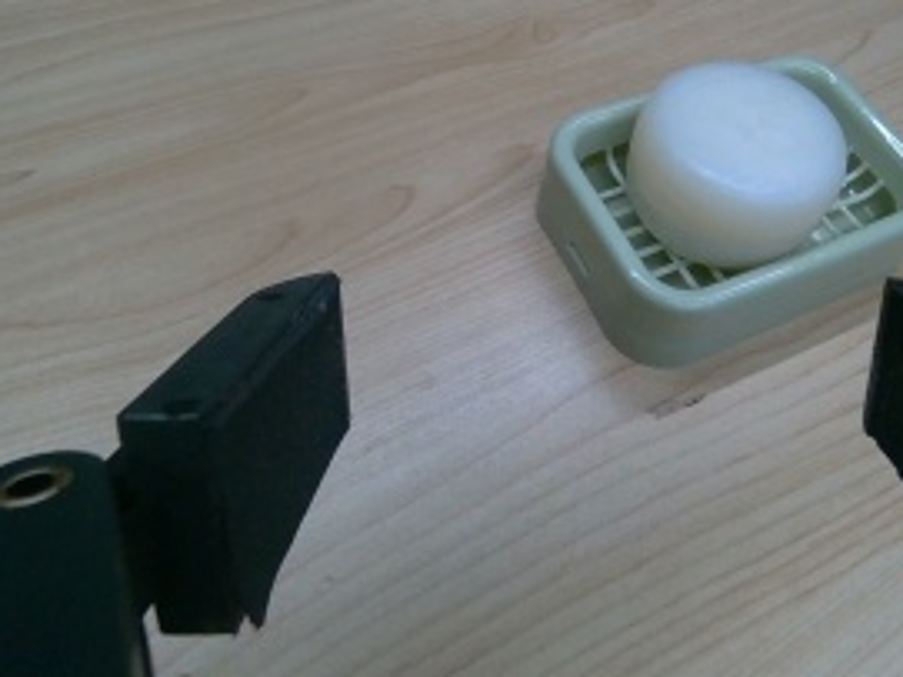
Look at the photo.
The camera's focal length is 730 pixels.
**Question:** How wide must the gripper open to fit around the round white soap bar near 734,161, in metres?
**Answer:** 0.064 metres

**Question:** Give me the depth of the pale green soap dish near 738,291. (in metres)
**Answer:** 0.212 metres

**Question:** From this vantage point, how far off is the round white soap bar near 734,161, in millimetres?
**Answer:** 211 millimetres

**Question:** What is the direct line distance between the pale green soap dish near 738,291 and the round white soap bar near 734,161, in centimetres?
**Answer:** 3.8 centimetres

